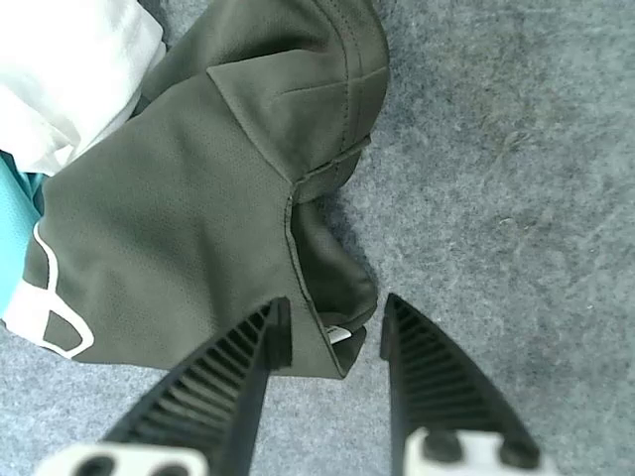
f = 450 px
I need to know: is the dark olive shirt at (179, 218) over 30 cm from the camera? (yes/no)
No

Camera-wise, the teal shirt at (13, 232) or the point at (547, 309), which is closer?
teal shirt at (13, 232)

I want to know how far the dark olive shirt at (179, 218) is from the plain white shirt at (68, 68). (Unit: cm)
7.9

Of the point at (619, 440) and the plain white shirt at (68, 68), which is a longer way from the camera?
point at (619, 440)

